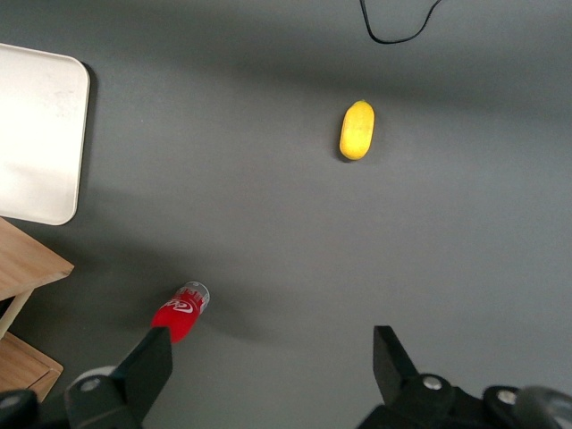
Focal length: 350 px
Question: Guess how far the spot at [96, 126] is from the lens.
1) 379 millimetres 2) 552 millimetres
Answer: 2

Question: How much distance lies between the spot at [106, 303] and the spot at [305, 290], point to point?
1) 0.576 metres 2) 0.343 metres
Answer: 2

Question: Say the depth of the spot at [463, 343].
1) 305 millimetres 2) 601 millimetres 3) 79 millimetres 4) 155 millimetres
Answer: 2

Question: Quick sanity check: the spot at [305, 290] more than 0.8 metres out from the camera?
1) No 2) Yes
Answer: 1

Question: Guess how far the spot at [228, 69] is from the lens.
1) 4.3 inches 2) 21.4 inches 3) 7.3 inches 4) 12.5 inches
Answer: 2

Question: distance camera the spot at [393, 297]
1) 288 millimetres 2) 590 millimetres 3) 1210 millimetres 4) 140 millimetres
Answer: 2

